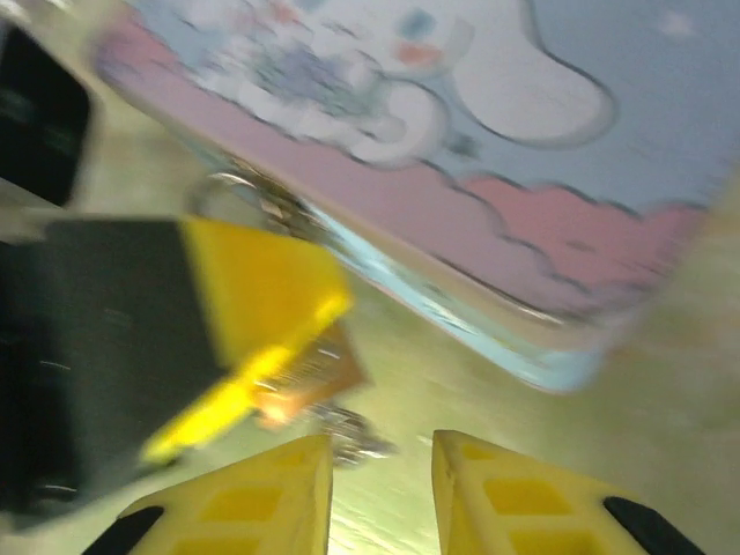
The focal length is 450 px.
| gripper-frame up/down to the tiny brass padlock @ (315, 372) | Up by 0.3 cm. |
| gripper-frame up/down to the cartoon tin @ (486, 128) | Up by 6.1 cm. |
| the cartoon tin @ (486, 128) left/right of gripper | Right. |
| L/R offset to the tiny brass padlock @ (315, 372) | Left by 1.6 cm. |
